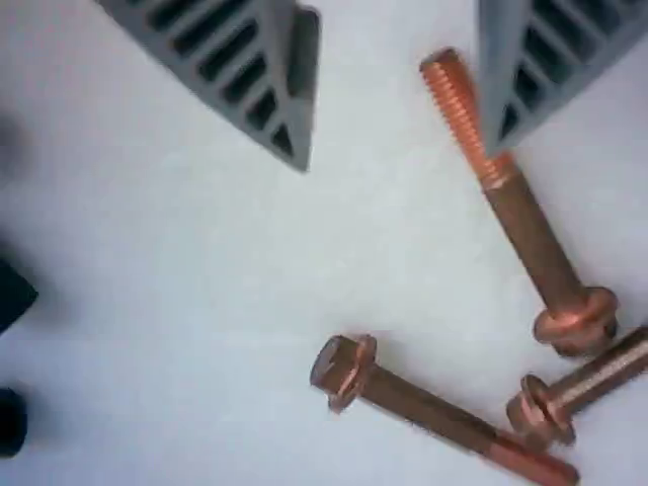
1. Can you tell how far the spot at pixel (572, 447) is from the camera? Roughly is fine. Don't use digits.
nineteen centimetres
